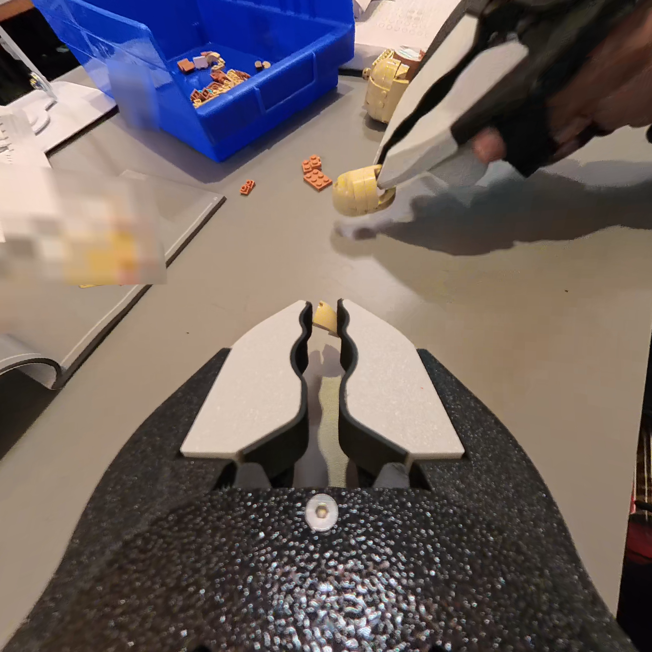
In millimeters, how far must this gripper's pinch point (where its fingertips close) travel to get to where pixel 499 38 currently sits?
184

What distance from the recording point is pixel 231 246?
0.23 meters

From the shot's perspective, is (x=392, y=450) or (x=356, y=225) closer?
(x=392, y=450)

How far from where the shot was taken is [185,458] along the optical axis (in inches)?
2.43

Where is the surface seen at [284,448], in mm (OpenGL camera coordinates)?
(-11, -31, -70)

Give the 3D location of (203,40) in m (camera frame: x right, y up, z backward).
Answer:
(-0.186, 0.435, -0.418)

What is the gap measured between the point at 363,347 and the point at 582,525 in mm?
138

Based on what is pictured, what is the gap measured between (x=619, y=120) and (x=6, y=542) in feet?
1.33

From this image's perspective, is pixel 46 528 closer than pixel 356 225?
Yes

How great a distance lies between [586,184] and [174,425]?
325 millimetres

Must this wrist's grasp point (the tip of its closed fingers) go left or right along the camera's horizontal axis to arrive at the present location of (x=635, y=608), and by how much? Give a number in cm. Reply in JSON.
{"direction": "right", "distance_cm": 13.6}

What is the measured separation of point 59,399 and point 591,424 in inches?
12.34

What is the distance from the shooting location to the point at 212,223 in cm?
24.1

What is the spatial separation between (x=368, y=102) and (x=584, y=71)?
0.616ft

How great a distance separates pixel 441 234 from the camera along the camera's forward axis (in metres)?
0.21

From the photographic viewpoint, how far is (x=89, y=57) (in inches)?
11.67

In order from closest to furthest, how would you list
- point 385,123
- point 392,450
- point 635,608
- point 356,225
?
point 392,450 → point 635,608 → point 356,225 → point 385,123

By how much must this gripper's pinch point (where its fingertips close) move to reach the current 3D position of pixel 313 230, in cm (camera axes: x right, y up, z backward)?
(-0.9, 6.9, -8.4)

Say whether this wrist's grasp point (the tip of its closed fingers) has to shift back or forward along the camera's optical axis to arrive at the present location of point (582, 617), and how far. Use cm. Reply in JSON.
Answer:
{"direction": "back", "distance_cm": 10.2}

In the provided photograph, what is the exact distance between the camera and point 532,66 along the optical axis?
0.402ft

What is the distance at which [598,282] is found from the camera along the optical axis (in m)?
0.18

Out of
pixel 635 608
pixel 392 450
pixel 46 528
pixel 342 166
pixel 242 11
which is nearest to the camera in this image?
pixel 392 450

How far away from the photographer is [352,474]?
0.470 feet

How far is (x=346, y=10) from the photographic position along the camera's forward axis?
27.6 cm

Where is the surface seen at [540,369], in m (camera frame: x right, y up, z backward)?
(0.125, -0.025, -0.159)

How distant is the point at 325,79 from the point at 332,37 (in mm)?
35
